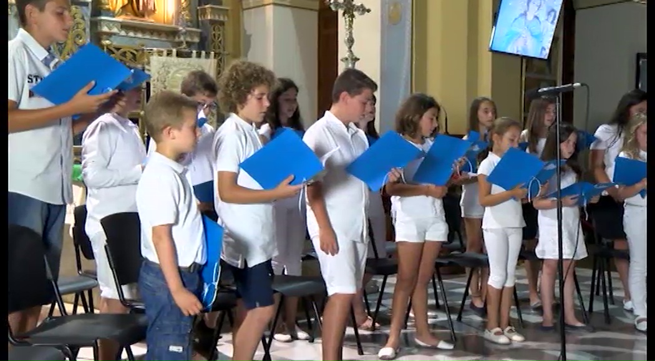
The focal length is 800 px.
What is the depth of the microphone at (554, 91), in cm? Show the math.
Edges: (527, 95), (588, 86)
Physical size parallel to the image plane ≈ 21.6 cm
Apparent size = √((588 − 527)² + (95 − 86)²) = 62 px
Distance = focal length × physical size / apparent size = 800 × 21.6 / 62 = 278.7 cm
